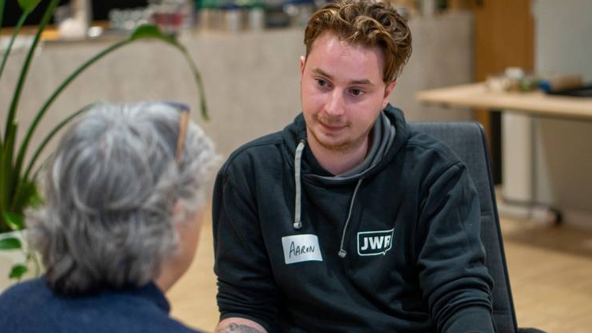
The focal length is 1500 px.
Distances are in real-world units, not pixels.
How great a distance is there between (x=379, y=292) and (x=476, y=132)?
57 centimetres

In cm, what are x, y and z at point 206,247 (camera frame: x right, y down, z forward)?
(-45, 41, 748)

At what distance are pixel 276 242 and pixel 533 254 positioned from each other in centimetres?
422

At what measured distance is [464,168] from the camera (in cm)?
302

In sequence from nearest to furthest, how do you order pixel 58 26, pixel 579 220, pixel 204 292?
pixel 204 292 < pixel 579 220 < pixel 58 26

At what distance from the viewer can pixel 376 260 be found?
2.96m

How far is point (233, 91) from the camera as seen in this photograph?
898 centimetres

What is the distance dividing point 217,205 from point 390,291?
0.42 meters

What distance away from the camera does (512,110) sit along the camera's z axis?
7.11m

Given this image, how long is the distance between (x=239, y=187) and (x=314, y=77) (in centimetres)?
29

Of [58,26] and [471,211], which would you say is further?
[58,26]

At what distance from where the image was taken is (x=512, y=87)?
25.1 ft

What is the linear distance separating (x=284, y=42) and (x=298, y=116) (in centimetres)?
595

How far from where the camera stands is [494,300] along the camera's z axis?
10.7ft

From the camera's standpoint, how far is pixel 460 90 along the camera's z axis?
782 centimetres

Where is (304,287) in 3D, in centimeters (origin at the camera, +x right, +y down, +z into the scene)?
(2, 24, 294)

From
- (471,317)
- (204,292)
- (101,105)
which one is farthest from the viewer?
(204,292)

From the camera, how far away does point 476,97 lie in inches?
293

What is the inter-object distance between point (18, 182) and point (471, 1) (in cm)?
616

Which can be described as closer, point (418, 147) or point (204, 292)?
point (418, 147)

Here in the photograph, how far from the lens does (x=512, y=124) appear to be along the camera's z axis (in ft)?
26.7

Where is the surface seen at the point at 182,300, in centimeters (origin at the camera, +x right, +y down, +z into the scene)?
(-47, 56, 621)
